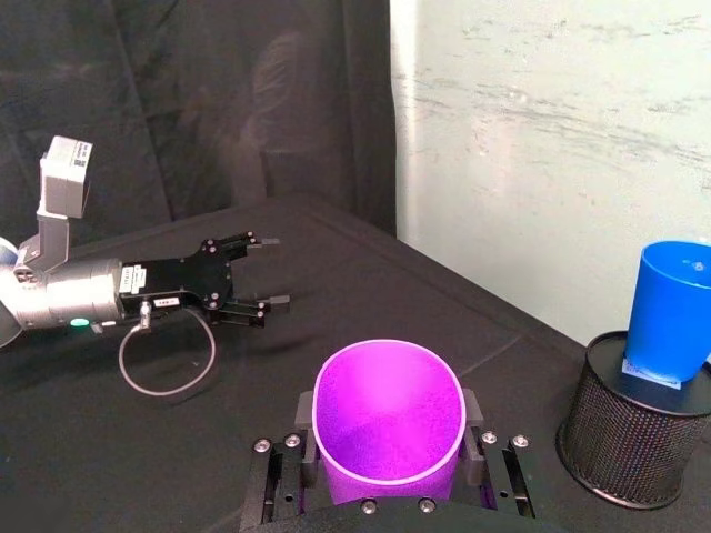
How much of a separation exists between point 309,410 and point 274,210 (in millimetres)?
721

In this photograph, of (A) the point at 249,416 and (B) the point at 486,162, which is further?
(B) the point at 486,162

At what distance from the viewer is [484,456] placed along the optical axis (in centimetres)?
13.4

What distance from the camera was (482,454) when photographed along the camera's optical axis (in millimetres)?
136

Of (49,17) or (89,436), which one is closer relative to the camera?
(89,436)

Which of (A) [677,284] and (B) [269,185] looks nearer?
(A) [677,284]

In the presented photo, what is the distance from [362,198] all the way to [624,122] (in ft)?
1.716

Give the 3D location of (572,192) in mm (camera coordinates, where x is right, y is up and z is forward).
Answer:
(359, 123, 717)

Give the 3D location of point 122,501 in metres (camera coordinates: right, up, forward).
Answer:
(-0.181, -0.183, 0.339)

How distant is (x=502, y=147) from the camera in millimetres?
814

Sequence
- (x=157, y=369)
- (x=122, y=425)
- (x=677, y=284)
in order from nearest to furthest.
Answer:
1. (x=677, y=284)
2. (x=122, y=425)
3. (x=157, y=369)

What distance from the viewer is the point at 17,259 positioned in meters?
0.372

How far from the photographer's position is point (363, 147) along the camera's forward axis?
3.060 ft

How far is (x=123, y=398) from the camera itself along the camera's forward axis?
0.433 m

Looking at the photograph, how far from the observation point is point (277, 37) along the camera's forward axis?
77.8 centimetres

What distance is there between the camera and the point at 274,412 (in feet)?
1.344

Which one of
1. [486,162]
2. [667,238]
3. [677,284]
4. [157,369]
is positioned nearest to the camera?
[677,284]

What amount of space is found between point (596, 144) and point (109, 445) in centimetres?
73.3

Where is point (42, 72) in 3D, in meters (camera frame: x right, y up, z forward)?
(-0.460, 0.287, 0.639)

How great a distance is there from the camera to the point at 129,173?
2.440 ft

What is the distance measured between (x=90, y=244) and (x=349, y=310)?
0.502 m

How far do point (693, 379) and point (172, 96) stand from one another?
31.27 inches

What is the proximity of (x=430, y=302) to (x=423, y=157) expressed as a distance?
1.844ft
